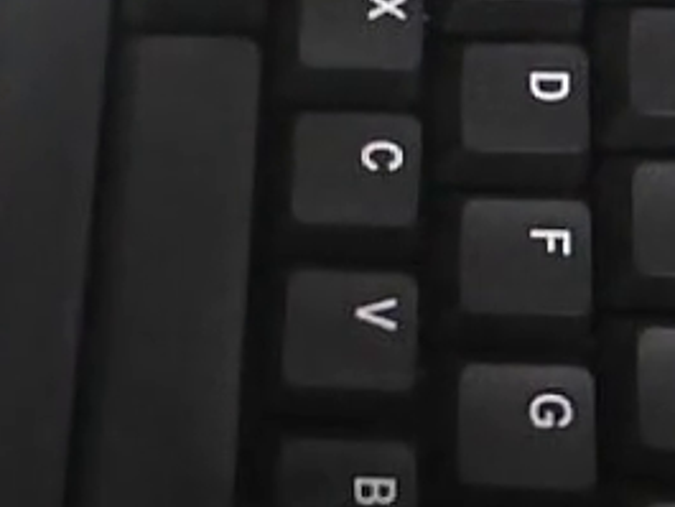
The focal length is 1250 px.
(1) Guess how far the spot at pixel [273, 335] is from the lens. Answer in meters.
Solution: about 0.138 m
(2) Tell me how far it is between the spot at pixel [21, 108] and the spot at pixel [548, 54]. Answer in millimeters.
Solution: about 62 mm
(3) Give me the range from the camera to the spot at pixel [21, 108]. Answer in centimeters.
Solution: about 15.0 cm
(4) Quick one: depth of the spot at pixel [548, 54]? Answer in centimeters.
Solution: about 14.8 cm
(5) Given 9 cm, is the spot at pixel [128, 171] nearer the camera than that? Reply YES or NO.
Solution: NO
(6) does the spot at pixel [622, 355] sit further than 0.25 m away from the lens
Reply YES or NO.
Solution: NO
